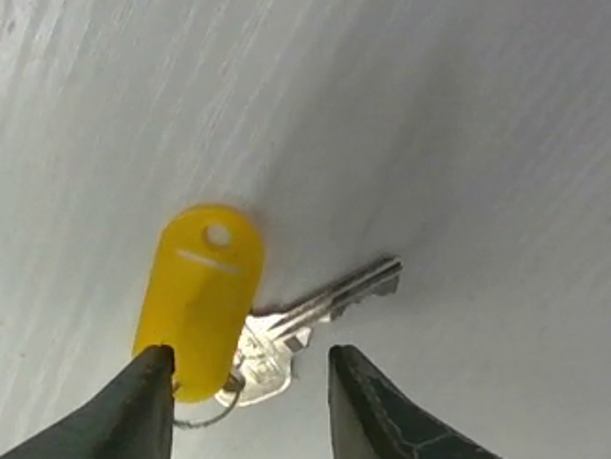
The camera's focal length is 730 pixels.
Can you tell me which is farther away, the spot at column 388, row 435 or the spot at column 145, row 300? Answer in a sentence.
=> The spot at column 145, row 300 is the more distant one.
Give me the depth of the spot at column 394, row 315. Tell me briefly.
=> 6.2 in.
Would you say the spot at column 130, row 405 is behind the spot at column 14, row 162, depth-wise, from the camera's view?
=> No.
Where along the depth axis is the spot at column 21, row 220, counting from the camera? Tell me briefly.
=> Depth: 5.8 in.
